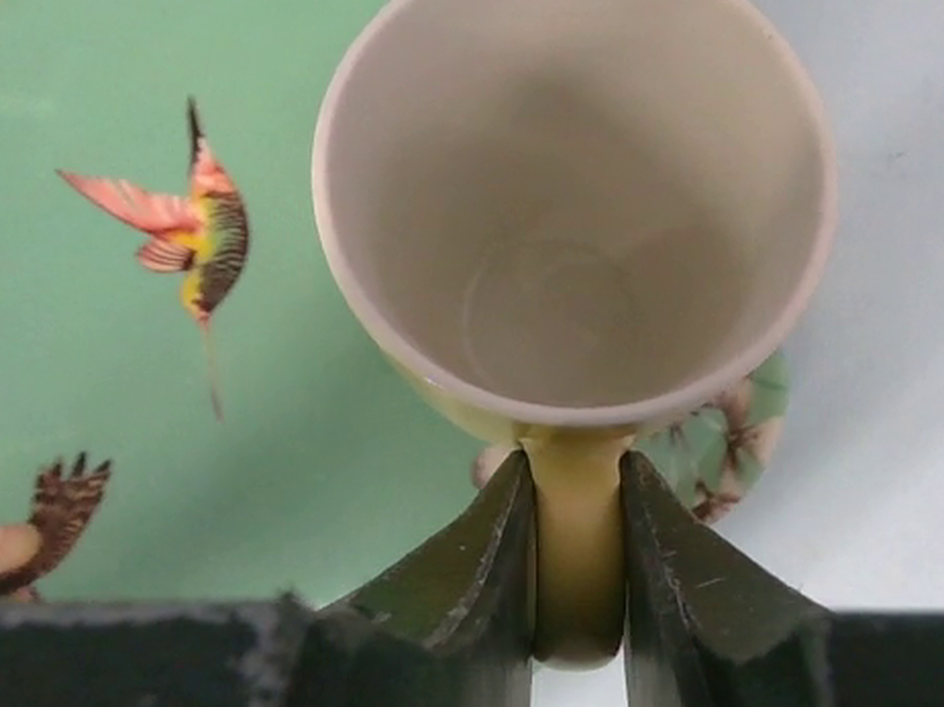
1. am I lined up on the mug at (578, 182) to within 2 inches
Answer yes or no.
yes
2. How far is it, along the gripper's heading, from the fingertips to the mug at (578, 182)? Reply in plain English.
Measured along the approach axis, the fingertips are short of the mug at (578, 182) by 5.7 centimeters.
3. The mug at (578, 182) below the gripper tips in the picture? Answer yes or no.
No.
